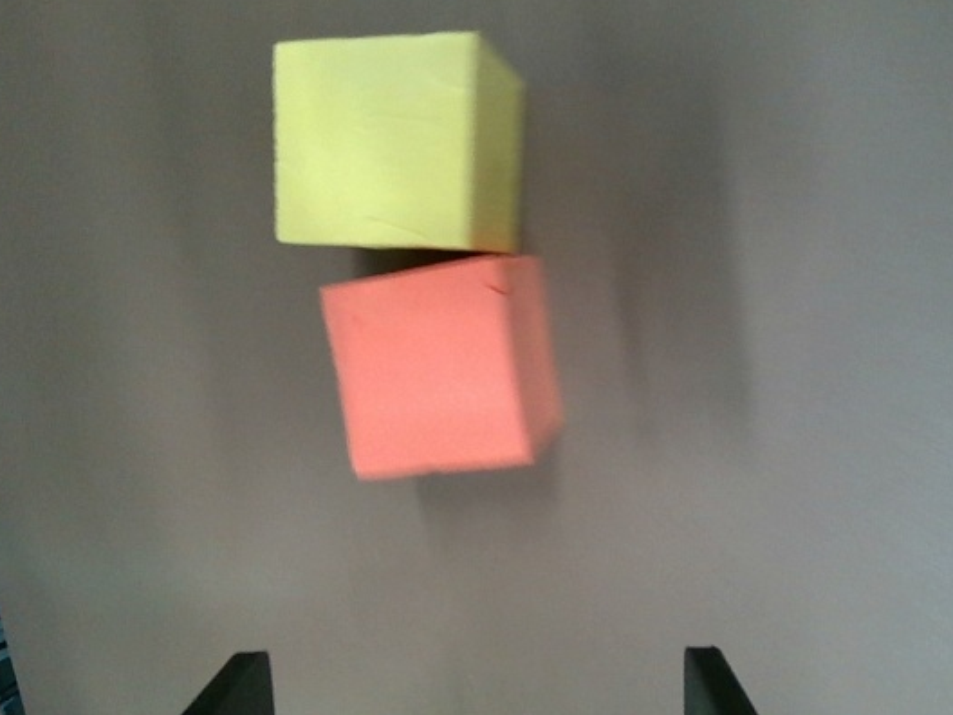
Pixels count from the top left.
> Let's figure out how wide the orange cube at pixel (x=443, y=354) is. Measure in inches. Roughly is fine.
3 in.
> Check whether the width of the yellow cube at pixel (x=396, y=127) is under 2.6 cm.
No.
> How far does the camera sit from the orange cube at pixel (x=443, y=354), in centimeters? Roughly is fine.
21 cm.
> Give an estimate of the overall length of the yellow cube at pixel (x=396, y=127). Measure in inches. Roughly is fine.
3 in.
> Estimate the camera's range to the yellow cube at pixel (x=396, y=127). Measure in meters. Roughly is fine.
0.21 m.
